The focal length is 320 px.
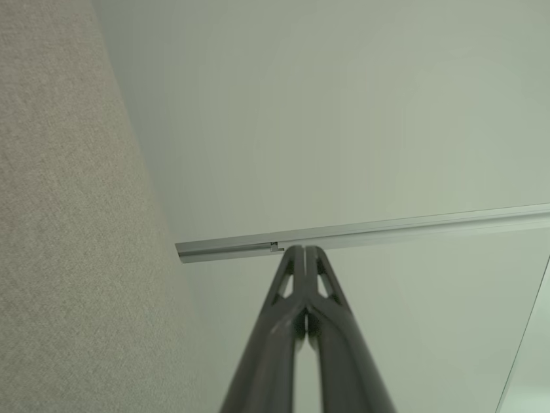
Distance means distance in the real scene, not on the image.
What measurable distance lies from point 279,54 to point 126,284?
0.435 m

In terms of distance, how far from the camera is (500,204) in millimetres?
646

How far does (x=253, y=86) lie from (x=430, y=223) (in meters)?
0.462

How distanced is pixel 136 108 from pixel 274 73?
257 mm

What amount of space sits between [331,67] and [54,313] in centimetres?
51.7

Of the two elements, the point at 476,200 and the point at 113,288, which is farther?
the point at 476,200

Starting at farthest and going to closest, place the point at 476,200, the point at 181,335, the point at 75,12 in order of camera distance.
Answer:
the point at 476,200
the point at 181,335
the point at 75,12

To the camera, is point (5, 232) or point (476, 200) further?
point (476, 200)

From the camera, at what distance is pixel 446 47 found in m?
0.517

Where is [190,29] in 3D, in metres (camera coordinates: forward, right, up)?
(0.547, -0.139, 0.291)

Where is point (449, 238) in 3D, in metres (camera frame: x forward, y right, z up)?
(0.691, 0.391, -0.074)

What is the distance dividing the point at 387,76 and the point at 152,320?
516 mm

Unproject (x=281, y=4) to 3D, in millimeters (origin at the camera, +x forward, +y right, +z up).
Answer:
(519, 10, 323)

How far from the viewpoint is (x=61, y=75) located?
0.249m

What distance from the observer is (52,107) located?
0.775 feet

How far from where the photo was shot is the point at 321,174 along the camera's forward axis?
64.2 cm

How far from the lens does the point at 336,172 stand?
0.640 metres

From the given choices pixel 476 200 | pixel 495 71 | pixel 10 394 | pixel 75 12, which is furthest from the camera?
pixel 476 200

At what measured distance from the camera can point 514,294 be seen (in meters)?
0.757

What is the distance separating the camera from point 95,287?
0.256 metres

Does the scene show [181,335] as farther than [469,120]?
No

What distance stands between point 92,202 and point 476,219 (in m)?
0.706

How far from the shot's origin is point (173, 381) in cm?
36.5
